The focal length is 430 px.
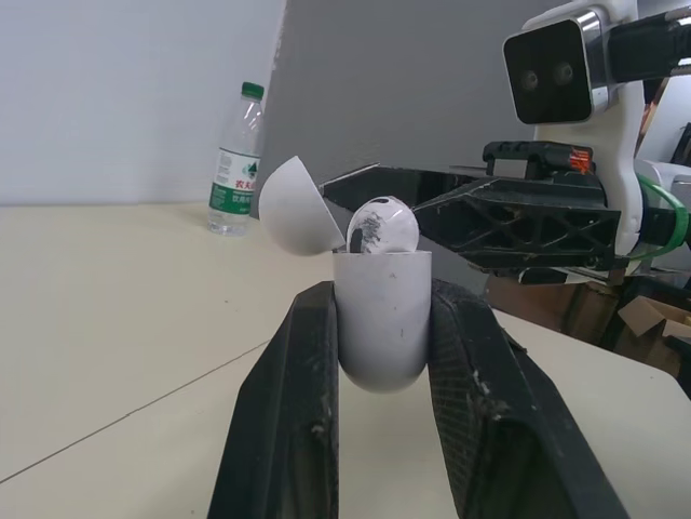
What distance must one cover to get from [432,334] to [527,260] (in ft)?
0.290

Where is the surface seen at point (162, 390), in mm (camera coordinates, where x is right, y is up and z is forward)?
(-118, -84, 273)

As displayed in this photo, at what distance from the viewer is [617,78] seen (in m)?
0.158

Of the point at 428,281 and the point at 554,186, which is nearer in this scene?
the point at 428,281

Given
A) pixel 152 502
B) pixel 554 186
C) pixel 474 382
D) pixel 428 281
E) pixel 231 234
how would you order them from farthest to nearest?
pixel 231 234 → pixel 152 502 → pixel 554 186 → pixel 428 281 → pixel 474 382

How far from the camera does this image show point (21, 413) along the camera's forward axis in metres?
0.226

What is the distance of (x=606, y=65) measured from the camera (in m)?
0.157

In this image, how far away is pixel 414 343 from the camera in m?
0.083

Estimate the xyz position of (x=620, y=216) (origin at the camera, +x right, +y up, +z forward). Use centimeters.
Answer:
(10.3, 1.7, 15.8)

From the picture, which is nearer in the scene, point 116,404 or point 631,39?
point 631,39

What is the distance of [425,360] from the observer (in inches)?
3.39

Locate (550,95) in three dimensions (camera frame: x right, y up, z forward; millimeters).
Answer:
(83, 67, 171)

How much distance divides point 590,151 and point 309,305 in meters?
0.145

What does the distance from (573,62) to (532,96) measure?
0.069ft

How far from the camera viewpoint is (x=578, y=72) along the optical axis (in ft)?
0.519

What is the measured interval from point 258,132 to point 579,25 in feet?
1.722

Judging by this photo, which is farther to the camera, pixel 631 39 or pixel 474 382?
pixel 631 39

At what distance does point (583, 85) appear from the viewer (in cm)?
15.9

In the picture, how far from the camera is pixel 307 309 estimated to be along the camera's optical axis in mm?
81

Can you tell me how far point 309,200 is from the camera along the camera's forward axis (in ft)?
0.318

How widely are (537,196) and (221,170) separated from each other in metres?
0.534

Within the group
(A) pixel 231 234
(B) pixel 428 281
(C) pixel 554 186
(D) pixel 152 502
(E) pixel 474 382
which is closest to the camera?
(E) pixel 474 382

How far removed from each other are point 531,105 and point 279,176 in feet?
0.437
